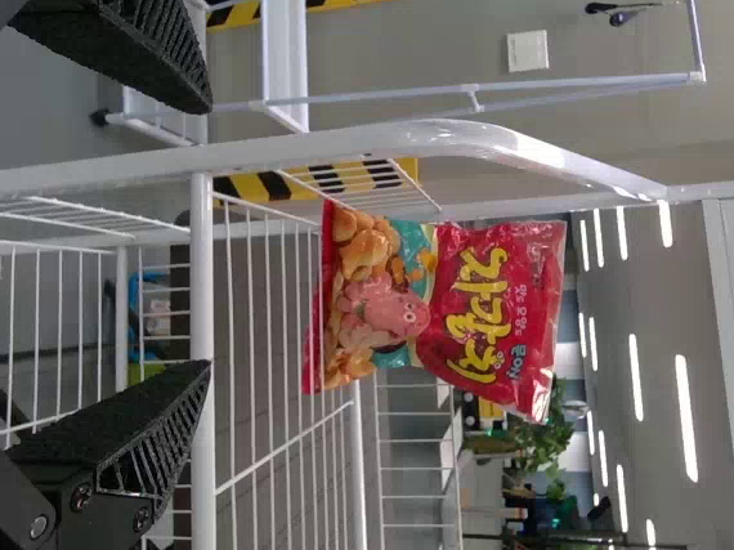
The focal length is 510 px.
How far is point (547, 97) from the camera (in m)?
1.357
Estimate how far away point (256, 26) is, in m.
1.752
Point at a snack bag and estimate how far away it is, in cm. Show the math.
Position in the image: (447, 299)
Endpoints: (316, 294), (555, 322)
Size in the image = √((555 - 316)² + (322 - 294)²) = 241 px
Physical size ≈ 20.8 cm
Distance = focal length · physical size / size in the image = 510 · 20.8 / 241 = 44.0 cm
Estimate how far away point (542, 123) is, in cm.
150.6
